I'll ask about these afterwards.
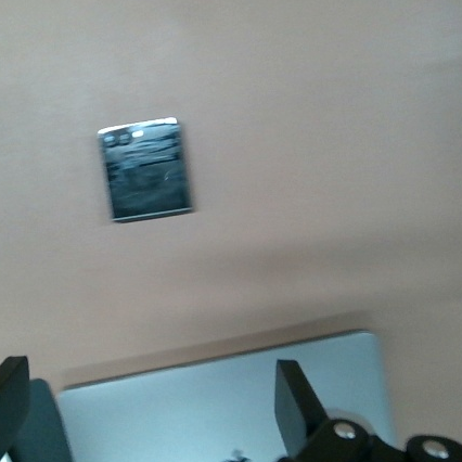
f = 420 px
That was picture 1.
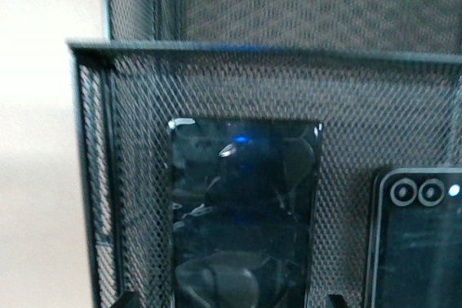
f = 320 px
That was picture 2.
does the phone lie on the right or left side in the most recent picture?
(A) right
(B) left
(A) right
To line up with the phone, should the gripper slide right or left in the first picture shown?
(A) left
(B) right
(A) left
